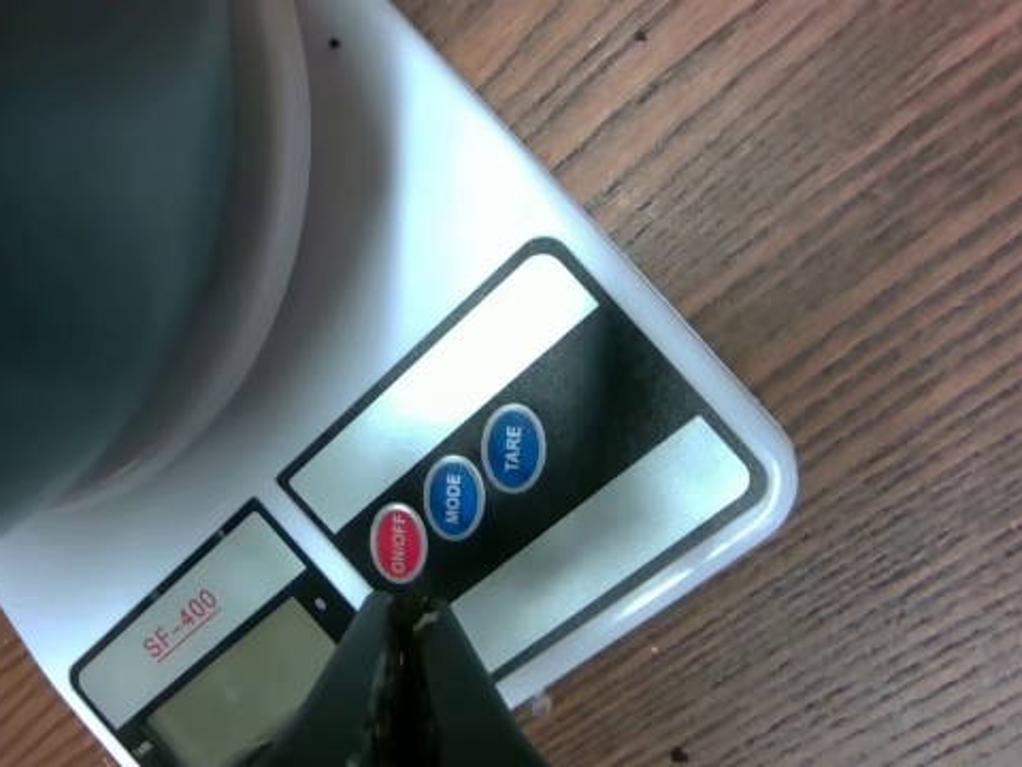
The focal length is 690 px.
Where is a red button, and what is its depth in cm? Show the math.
Position in the image: (397, 529)
Endpoints: (398, 503), (398, 582)
Apparent size = 582 − 503 = 79 px
Physical size ≈ 1.5 cm
Depth = focal length × physical size / apparent size = 690 × 1.5 / 79 = 13.1 cm
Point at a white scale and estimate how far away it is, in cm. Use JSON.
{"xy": [486, 444], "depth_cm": 12.2}
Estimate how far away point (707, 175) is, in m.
0.124
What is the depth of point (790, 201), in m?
0.120
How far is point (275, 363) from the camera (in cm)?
13.0
